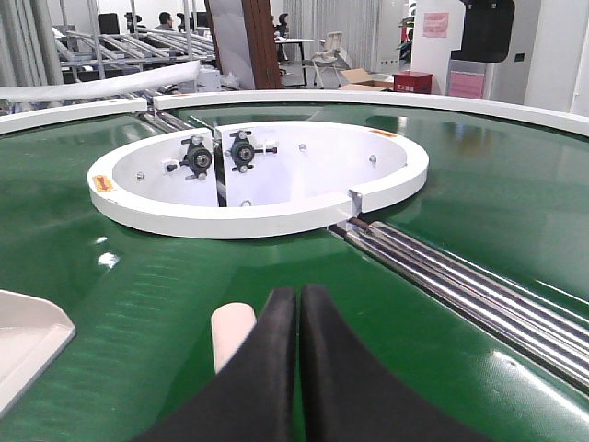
Can you tell me which is farther away, point x=10, y=328 or point x=276, y=191?
point x=276, y=191
depth of point x=439, y=158
Roughly is fine.
roughly 100 centimeters
Say which is more distant from the camera: point x=308, y=365 or point x=496, y=323.
point x=496, y=323
Would you say point x=387, y=194 or point x=107, y=129 is farther from the camera?
point x=107, y=129
Compute the norm of the vector from point x=496, y=323 to point x=10, y=328. Roughly is fine.
roughly 49 centimeters
